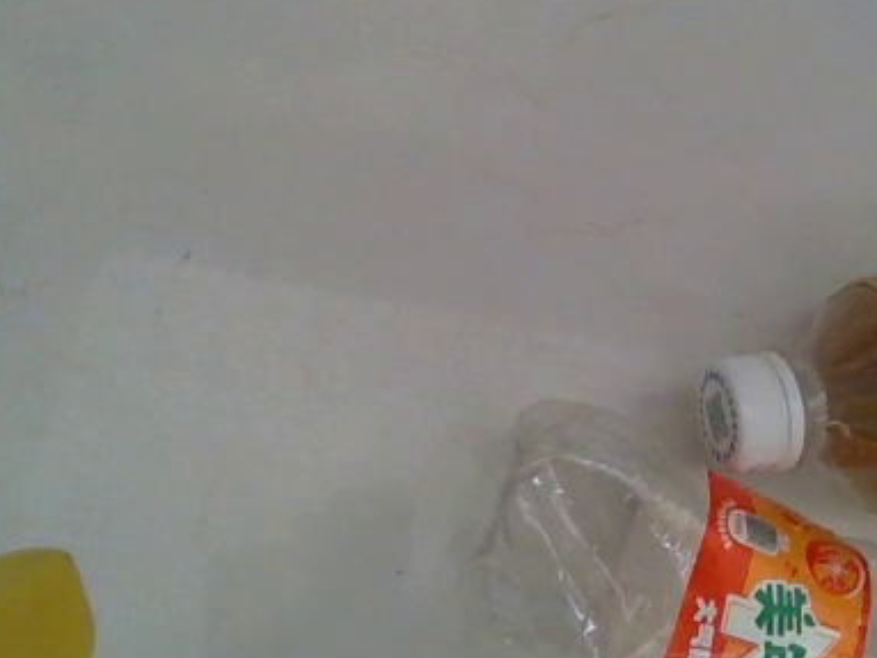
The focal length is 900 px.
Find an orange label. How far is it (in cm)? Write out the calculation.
Position in the image: (765, 647)
Opposite edges: (687, 586), (864, 639)
Span in pixels = √((864 − 687)² + (639 − 586)²) = 185 px
Real span ≈ 4.1 cm
Distance from the camera = focal length × real span / span in pixels = 900 × 4.1 / 185 = 19.9 cm
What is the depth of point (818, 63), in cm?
30.9
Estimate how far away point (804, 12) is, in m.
0.315
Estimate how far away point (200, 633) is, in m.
0.225
